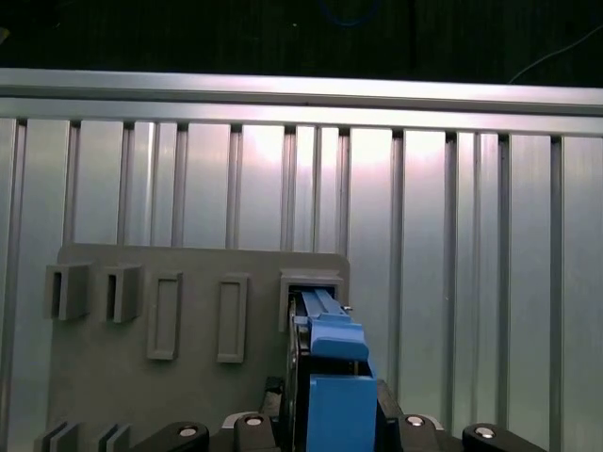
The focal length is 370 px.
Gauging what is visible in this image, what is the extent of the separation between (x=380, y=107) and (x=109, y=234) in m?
0.218

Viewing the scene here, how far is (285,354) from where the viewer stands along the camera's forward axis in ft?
0.844

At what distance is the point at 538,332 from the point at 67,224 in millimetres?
353

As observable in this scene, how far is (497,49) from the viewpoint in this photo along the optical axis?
1.088 m

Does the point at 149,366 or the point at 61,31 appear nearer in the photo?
the point at 149,366

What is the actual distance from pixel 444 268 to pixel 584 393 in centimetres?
13.6

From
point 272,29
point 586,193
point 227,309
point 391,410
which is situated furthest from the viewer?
point 272,29

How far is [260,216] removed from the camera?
270 millimetres

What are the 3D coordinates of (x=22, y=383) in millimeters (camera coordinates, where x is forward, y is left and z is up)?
(263, 200, -109)

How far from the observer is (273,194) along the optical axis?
27.0 cm

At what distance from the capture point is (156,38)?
109.7 centimetres

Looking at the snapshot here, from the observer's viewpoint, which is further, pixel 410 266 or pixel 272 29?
pixel 272 29

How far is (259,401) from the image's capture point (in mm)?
256

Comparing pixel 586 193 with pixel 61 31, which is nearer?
pixel 586 193

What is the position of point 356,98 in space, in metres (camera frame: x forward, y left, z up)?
(0.272, -0.040, 0.097)

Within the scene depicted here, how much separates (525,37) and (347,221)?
1179mm

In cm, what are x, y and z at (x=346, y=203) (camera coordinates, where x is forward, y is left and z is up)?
(27.3, -3.2, 2.0)

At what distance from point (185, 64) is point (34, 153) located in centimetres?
94.2

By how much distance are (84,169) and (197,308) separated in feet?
0.431

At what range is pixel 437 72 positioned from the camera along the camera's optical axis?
1083 mm

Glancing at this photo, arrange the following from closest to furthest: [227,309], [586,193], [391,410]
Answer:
[391,410]
[227,309]
[586,193]

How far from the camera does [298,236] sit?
26.9 cm

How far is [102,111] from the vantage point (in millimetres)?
271
